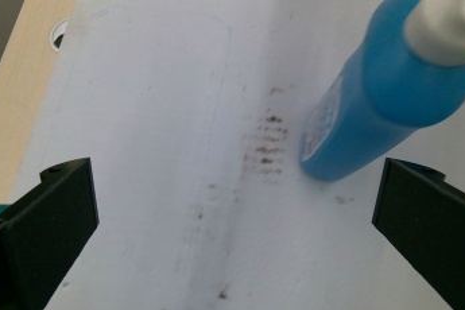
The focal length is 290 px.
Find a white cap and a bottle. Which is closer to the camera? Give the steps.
White cap: pixel (449, 24), depth ≈ 11.2 cm
Bottle: pixel (405, 82), depth ≈ 13.5 cm
Depths: 11.2 < 13.5
Answer: white cap
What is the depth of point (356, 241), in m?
0.273
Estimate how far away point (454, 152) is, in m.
0.283
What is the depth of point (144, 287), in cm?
27.9
